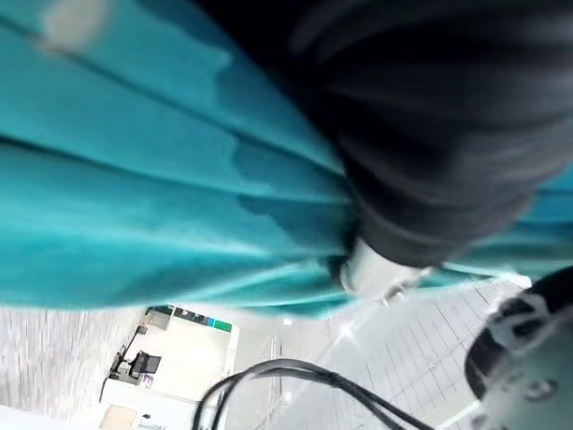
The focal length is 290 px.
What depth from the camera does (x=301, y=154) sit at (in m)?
0.089

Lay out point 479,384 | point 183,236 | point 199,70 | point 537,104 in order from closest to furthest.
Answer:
1. point 537,104
2. point 199,70
3. point 183,236
4. point 479,384

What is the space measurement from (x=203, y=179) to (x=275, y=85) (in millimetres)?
35

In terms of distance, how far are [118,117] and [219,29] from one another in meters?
0.033

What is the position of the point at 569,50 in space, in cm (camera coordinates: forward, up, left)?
(5.0, 2.8, -4.9)

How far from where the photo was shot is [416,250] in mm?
88

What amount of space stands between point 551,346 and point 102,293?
0.553 feet

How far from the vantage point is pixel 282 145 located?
8.6cm

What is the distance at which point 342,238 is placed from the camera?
102 millimetres

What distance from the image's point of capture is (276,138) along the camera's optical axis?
8.5 centimetres

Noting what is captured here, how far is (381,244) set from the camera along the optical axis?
0.090 m

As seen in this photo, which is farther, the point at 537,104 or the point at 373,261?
the point at 373,261

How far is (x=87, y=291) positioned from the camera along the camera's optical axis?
3.82 inches

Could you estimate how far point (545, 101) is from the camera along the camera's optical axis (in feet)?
0.180

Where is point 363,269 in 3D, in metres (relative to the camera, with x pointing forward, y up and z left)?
(0.108, -0.021, -0.029)

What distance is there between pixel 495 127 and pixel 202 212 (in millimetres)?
80

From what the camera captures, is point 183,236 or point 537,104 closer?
point 537,104

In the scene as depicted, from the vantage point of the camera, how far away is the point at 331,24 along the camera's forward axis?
64mm

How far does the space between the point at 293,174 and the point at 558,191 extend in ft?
0.306

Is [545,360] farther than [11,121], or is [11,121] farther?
[545,360]

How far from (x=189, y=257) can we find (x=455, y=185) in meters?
0.084

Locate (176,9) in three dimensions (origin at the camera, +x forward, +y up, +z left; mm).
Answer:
(69, 46, 25)

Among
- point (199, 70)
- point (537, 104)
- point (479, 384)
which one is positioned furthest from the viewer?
point (479, 384)
